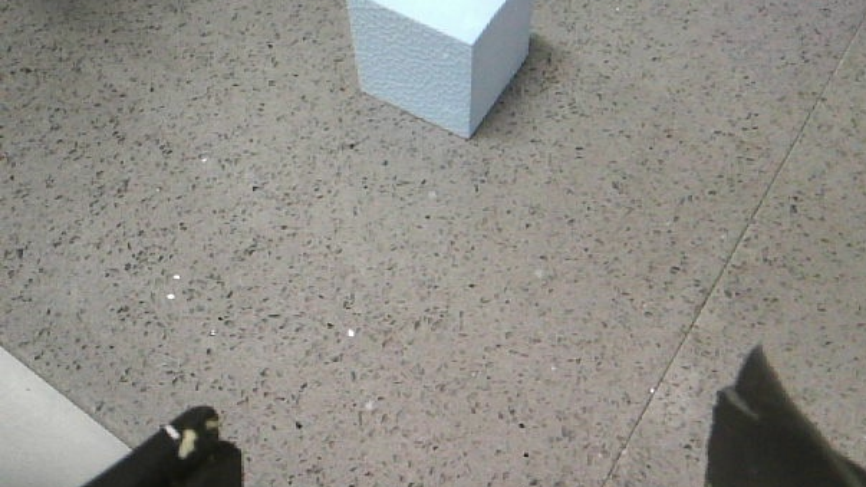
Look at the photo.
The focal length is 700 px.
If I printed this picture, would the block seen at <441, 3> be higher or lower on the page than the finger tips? higher
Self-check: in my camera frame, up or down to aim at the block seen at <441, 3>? up
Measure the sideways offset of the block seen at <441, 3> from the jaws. left: 0.7 centimetres
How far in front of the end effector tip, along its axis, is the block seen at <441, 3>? 19.9 centimetres
